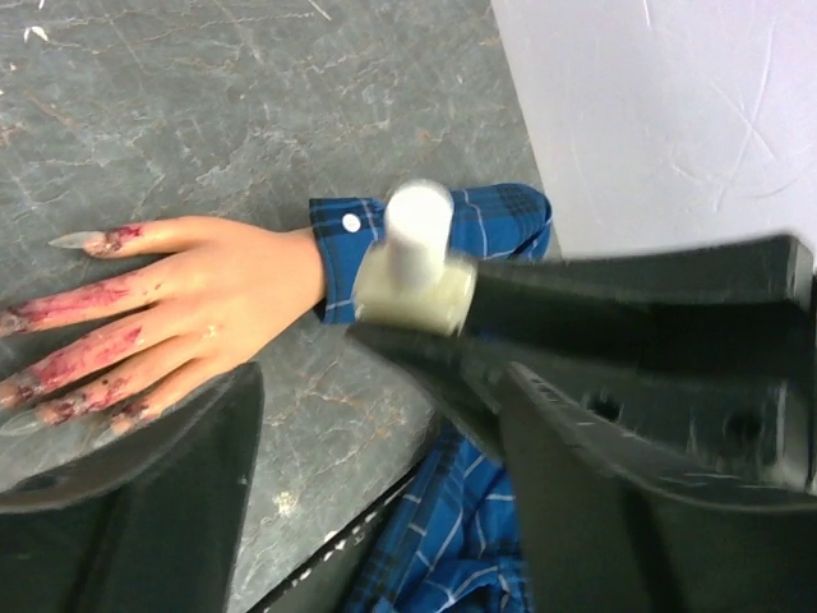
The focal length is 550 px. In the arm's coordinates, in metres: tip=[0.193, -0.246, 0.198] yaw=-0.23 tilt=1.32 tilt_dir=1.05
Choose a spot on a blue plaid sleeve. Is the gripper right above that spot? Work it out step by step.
Blue plaid sleeve: pixel (501, 224)
Where the gripper would land: (99, 426)
Error right in the picture ≈ 0.306 m
Error up in the picture ≈ 0.199 m
Picture right, in the arm's axes = (cos(yaw), sin(yaw)) = (cos(-0.23), sin(-0.23)) = (0.974, -0.228)
Picture up, in the arm's axes = (-sin(yaw), cos(yaw)) = (0.228, 0.974)
Move = error right × picture right + error up × picture up = 0.306 × (0.974, -0.228) + 0.199 × (0.228, 0.974) = (0.343, 0.124) m
Goal = tip + move = (0.193, -0.246) + (0.343, 0.124) = (0.536, -0.122) m
Distance to move = √(0.343² + 0.124²) = 0.365 m
Lined up (within 0.02 m)? 0.365 ≥ 0.02, so no
